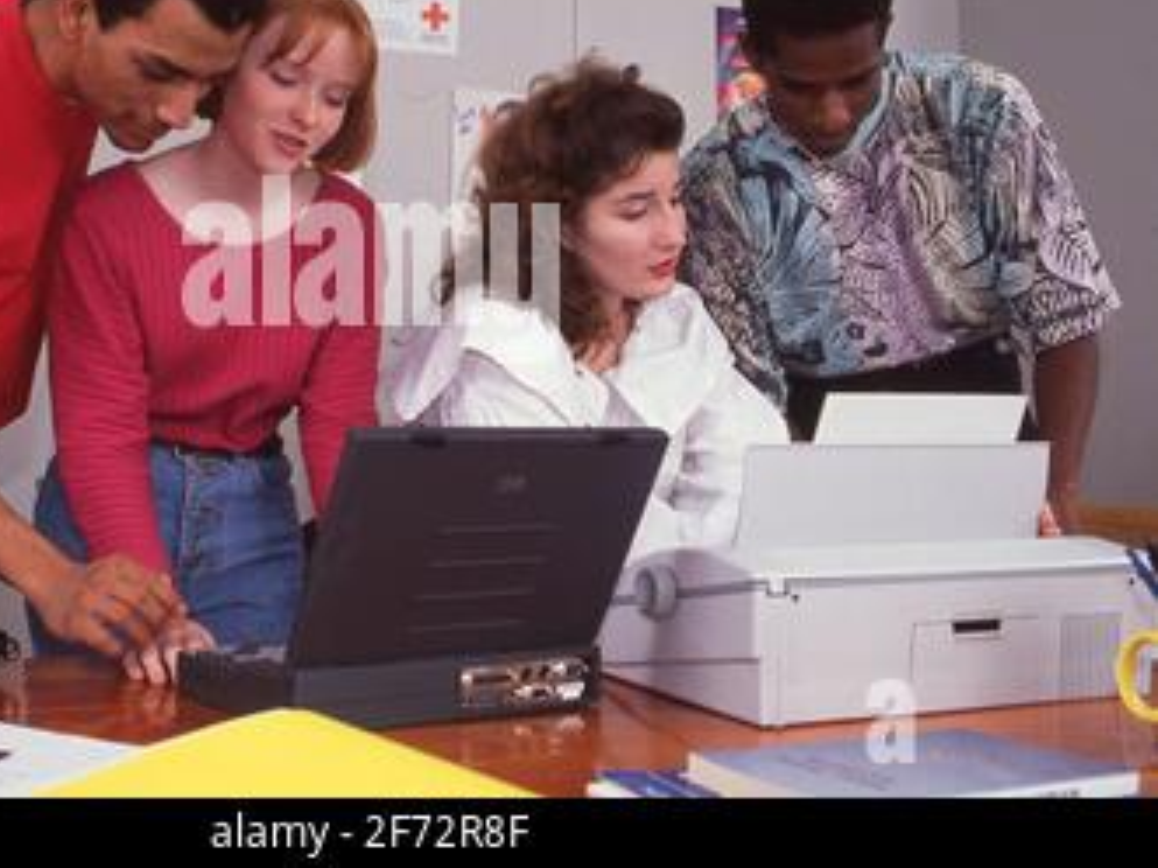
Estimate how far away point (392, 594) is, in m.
0.867
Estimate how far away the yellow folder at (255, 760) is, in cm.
63.6
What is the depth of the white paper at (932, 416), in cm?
96.5
